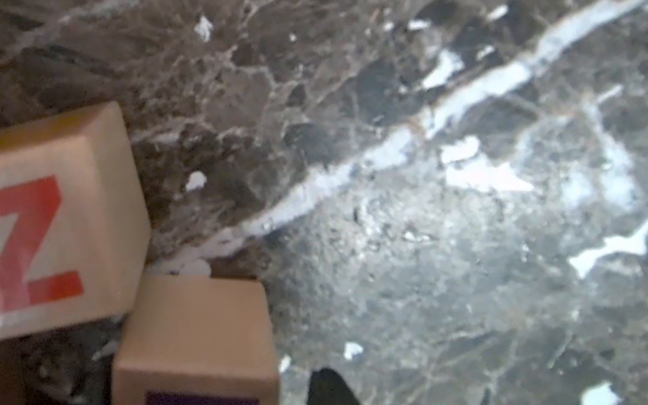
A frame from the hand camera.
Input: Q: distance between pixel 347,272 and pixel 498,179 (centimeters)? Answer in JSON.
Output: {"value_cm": 3.8}
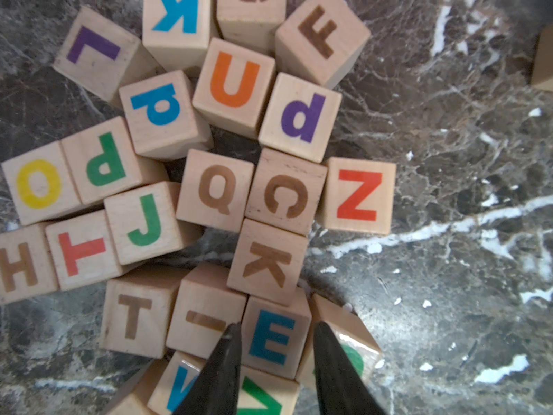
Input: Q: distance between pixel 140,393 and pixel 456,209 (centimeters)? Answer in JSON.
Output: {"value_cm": 18.3}
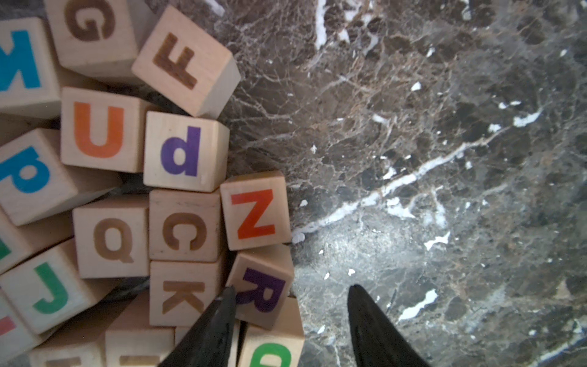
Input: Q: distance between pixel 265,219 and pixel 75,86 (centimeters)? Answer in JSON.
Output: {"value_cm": 9.7}
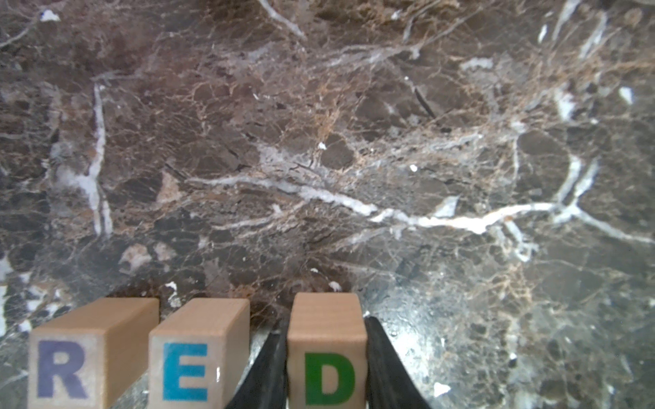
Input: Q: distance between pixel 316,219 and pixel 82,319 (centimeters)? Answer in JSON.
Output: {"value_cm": 10.3}
